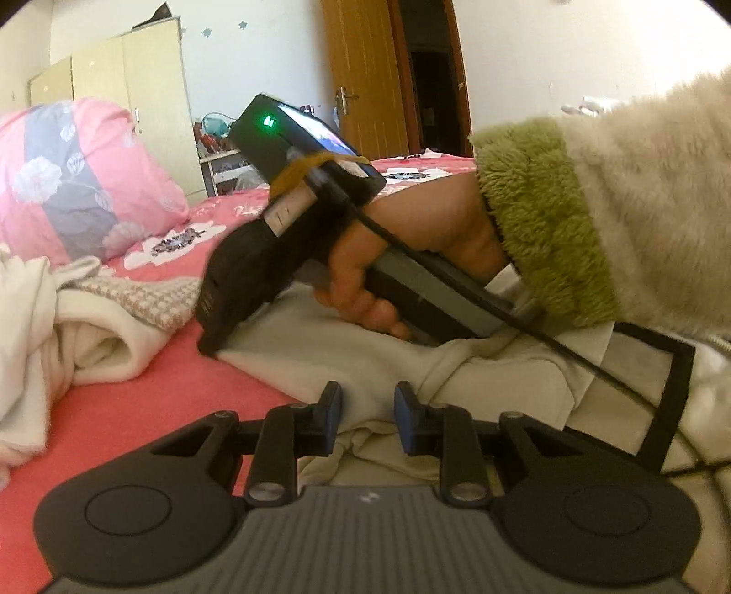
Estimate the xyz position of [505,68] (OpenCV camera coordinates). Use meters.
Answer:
(0.731, -1.312, 1.361)

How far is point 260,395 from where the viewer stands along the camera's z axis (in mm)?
195

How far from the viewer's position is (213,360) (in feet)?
0.763

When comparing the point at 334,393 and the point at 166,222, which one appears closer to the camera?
the point at 334,393

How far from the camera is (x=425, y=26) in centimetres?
189.8

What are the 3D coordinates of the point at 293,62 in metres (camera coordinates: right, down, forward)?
(-0.534, -1.789, 1.896)

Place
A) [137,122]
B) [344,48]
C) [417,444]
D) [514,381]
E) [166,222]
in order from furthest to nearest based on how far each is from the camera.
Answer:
[344,48] > [137,122] > [166,222] > [514,381] > [417,444]

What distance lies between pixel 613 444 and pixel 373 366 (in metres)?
0.123

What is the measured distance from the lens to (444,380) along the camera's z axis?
150 millimetres

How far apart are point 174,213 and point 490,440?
0.855 meters

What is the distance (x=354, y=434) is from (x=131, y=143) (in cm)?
84.4

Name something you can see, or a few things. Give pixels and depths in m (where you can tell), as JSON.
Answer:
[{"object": "green cuff", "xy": [539, 219], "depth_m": 0.132}, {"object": "pink quilt", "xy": [77, 177]}, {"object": "cream garment", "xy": [497, 384], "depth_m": 0.144}, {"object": "wardrobe", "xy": [137, 91], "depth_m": 1.330}, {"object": "wooden door", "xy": [366, 73], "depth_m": 1.899}, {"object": "bed", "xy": [151, 406], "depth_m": 0.192}]

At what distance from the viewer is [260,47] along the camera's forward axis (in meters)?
1.767

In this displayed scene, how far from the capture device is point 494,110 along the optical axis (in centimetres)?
157.9

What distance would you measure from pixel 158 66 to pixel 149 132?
434 millimetres

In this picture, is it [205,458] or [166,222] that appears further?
[166,222]

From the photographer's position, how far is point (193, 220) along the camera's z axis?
76.3 centimetres

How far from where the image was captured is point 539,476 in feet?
0.197
